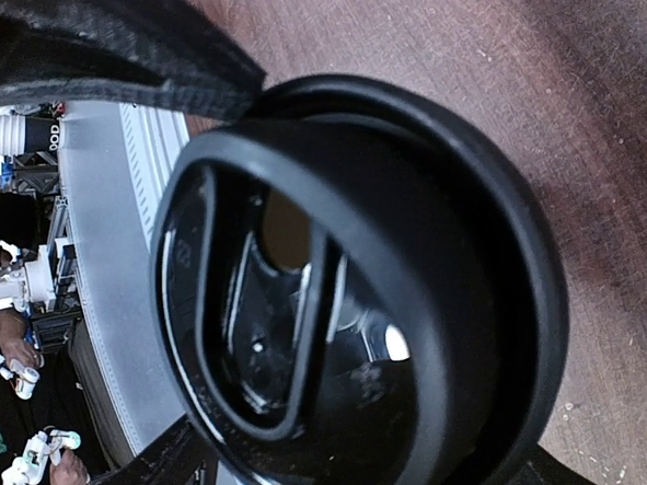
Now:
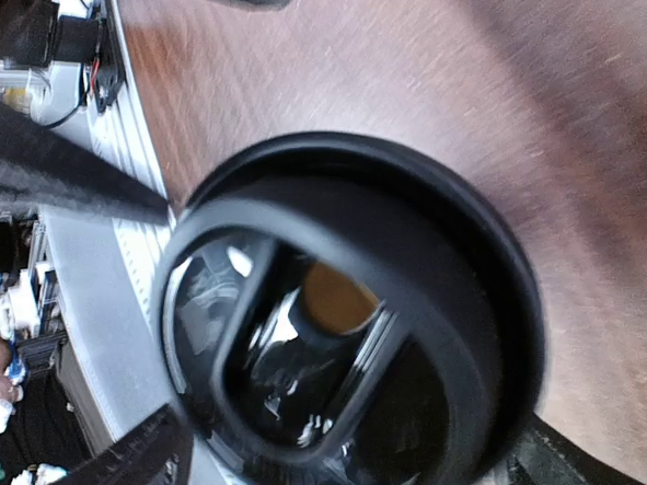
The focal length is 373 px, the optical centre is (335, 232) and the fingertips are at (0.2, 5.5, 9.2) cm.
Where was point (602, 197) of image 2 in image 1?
out of view
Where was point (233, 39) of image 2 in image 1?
[282, 3]
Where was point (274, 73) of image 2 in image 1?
[326, 39]
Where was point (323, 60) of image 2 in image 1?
[385, 25]
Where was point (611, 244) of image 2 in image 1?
out of view
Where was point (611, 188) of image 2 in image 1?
out of view
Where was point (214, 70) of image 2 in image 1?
[258, 35]
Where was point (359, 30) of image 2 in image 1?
out of view
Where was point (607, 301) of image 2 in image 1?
out of view
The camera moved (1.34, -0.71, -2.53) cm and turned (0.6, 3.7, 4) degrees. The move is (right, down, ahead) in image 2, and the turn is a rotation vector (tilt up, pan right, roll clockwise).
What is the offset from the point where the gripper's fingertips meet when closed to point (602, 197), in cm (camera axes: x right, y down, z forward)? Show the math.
In image 1: out of view, so can't triangulate
Estimated depth ≈ 12.5 cm
Right of the camera ≈ 11.0 cm
Down from the camera ≈ -1.4 cm
From the fingertips = (right, down, depth) - fingertips = (11.0, -1.4, 12.5) - (0.2, 5.5, 9.2) = (10.8, -6.9, 3.3) cm
Would the fingertips close on that exact spot? no
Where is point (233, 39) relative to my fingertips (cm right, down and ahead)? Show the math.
In image 1: (282, 3)
Lens distortion: too large to triangulate
Estimated depth ≈ 22.9 cm
Right of the camera ≈ -7.1 cm
Down from the camera ≈ -13.4 cm
From the fingertips = (right, down, depth) - fingertips = (-7.1, -13.4, 22.9) - (0.2, 5.5, 9.2) = (-7.3, -18.9, 13.7) cm
Would the fingertips close on that exact spot? no
